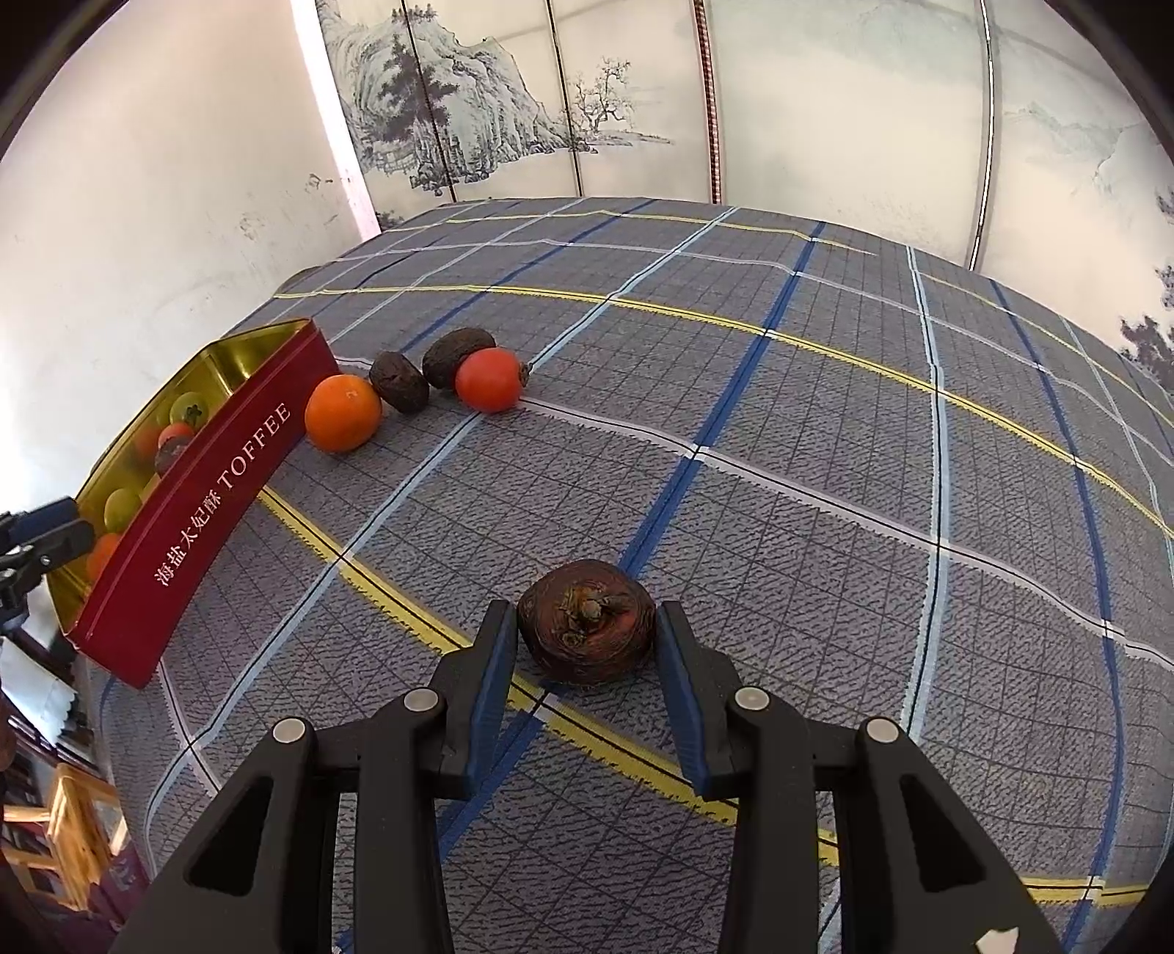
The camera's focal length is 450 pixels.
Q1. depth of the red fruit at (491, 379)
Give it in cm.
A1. 19.0

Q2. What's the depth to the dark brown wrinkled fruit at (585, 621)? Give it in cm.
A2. 11.1

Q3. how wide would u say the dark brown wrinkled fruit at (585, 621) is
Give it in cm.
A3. 3.4

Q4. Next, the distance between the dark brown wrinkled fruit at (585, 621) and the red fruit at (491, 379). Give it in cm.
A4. 12.2

